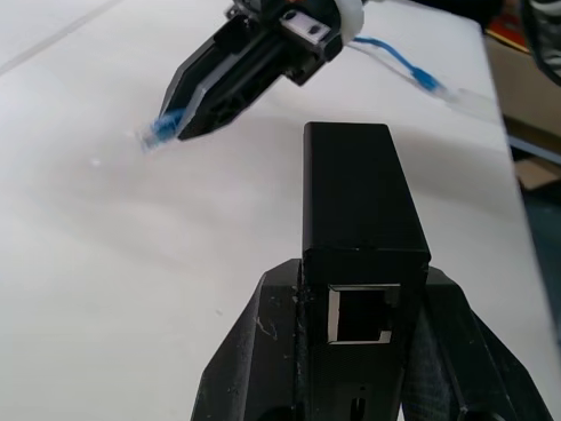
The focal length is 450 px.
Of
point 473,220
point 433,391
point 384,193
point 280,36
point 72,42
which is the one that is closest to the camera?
point 433,391

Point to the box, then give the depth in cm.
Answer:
(355, 200), 8.3 cm

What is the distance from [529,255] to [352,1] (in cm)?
18.2

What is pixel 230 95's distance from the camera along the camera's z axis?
0.23 metres

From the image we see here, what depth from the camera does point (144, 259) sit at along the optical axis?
23.2 cm

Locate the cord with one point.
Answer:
(426,80)

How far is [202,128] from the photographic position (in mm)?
241

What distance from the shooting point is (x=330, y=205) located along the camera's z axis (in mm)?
82

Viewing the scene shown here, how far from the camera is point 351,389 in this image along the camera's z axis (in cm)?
8.3

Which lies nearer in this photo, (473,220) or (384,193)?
(384,193)

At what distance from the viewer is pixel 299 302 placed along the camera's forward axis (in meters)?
0.08

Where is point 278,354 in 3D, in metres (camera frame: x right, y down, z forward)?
(0.000, 0.021, 0.065)

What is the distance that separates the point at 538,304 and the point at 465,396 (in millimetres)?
219

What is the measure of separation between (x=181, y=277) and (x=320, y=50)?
0.13 metres

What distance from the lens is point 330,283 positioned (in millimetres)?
74

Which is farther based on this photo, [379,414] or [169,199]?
[169,199]

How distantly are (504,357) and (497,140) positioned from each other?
1.176ft

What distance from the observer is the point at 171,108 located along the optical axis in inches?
9.60

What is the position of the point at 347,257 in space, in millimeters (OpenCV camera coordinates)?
(11, 8, 72)
